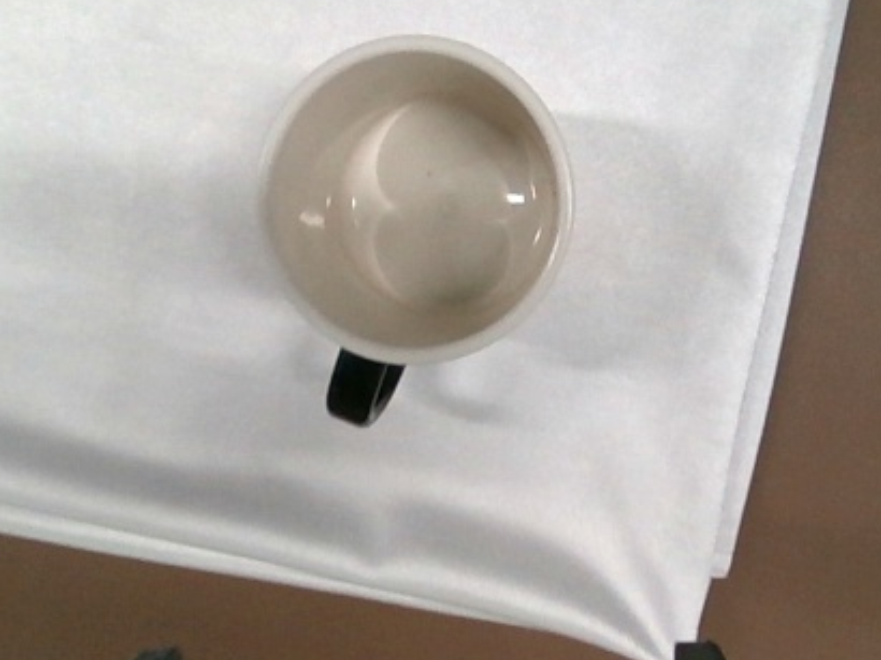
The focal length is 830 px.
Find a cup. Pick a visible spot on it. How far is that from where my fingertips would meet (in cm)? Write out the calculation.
Where the fingertips would meet: pixel (431, 656), depth ~ 16.4 cm
Cup: pixel (417, 179), depth ~ 32.5 cm
Forward = object depth - fingertip depth = 32.5 - 16.4 = 16.1 cm
Right of the fingertips ~ -1.6 cm
Down from the fingertips ~ -12.8 cm
Total distance = sqrt(forward**2 + right**2 + down**2) = sqrt(16.1**2 + (-1.6)**2 + (-12.8)**2) = 20.6 cm
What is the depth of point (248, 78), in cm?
32.6
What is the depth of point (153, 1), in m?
0.33
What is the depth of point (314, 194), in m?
0.30
